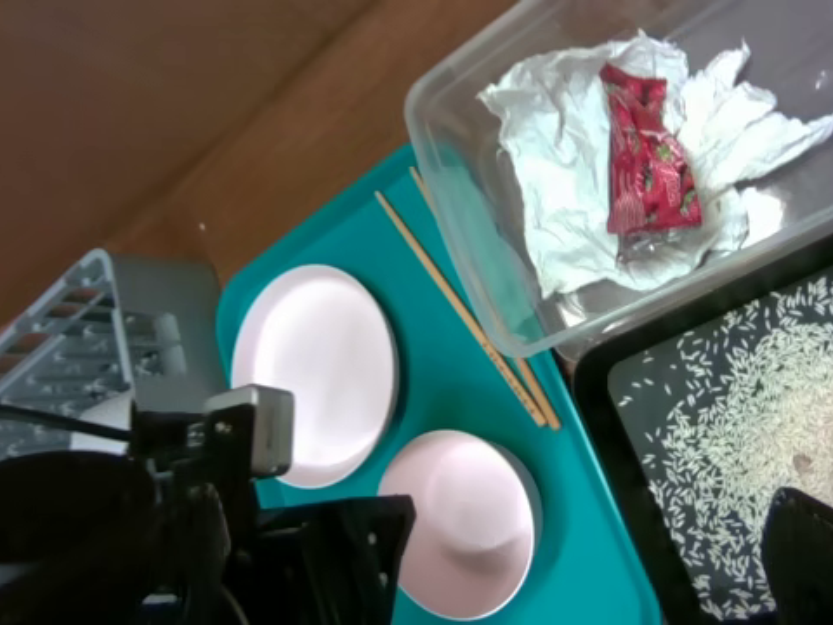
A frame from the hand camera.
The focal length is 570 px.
Q: Please report the left/right offset of the crumpled napkin located at (568, 157) from the gripper. (Unit: centimeters)
A: 5.0 centimetres to the right to line up with the crumpled napkin located at (568, 157).
Q: How far forward, along the gripper's axis, is the crumpled napkin located at (568, 157) from the tips of the jaws? (Unit: centimeters)
A: Estimated 31.9 centimetres.
Q: How far to go forward till I'm level with the red wrapper located at (646, 157)? (Unit: centimeters)
A: Close to 26.7 centimetres.
Q: Q: in the gripper's own frame, how should the end effector translate to align with the red wrapper located at (646, 157)? (Unit: centimeters)
A: Move 8.9 centimetres to the right and 1.5 centimetres up to align with the red wrapper located at (646, 157).
